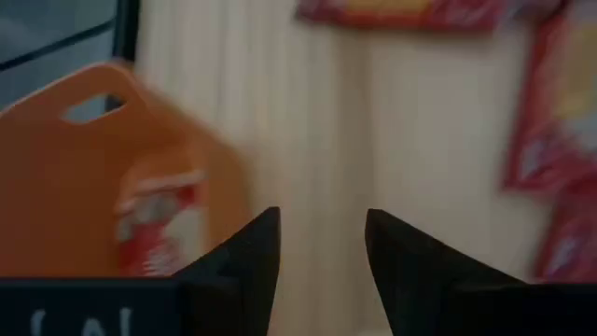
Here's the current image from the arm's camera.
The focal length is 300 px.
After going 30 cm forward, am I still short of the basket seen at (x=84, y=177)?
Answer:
No
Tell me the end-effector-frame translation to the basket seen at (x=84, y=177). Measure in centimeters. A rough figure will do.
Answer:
Left by 21 cm / down by 5 cm / forward by 16 cm
